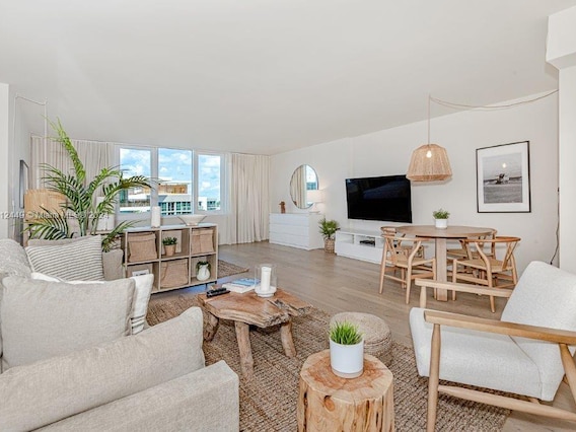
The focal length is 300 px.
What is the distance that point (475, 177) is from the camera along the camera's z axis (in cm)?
444

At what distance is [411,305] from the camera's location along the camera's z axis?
327 centimetres

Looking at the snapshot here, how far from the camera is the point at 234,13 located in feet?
6.98

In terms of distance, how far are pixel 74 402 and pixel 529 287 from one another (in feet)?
7.04

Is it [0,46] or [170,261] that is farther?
[170,261]

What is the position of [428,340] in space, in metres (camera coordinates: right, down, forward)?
(0.76, 0.67, 1.62)

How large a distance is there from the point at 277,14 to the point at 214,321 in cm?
234

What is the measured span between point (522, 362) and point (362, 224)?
16.0 feet

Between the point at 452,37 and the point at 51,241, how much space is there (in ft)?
12.1

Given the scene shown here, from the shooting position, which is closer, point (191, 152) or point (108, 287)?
point (108, 287)

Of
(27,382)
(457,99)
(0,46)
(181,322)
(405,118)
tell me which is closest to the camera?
(27,382)

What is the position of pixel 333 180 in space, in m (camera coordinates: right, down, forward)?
(1.02, -0.81, 6.81)

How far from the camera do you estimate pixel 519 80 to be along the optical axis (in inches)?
130

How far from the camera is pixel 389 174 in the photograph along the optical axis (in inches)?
221

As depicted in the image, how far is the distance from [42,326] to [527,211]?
493 cm

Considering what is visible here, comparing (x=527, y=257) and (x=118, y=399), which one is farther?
(x=527, y=257)

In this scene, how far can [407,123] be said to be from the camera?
5.14m

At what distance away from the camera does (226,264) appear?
549 centimetres

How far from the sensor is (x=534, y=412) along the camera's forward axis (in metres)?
1.31

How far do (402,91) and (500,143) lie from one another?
1747 mm

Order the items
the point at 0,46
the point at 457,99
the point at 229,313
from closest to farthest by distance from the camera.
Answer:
1. the point at 229,313
2. the point at 0,46
3. the point at 457,99

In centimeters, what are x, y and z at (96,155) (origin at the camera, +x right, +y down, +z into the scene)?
(-395, -125, 650)

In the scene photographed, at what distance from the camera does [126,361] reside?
895 millimetres
